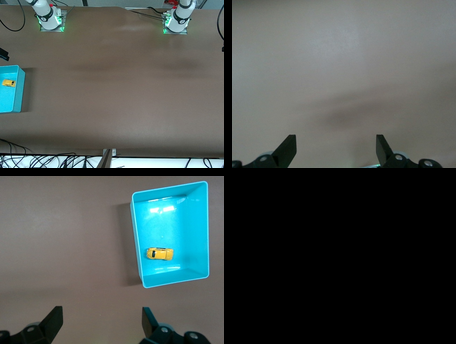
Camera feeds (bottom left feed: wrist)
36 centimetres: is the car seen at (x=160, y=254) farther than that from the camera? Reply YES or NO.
YES.

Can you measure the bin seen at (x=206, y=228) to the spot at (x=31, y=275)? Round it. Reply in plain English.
Straight-line distance, the bin seen at (x=206, y=228) to the spot at (x=31, y=275): 69 centimetres.

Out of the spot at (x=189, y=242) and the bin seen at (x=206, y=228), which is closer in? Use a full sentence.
For the spot at (x=189, y=242) versus the bin seen at (x=206, y=228), closer to the camera is the bin seen at (x=206, y=228).

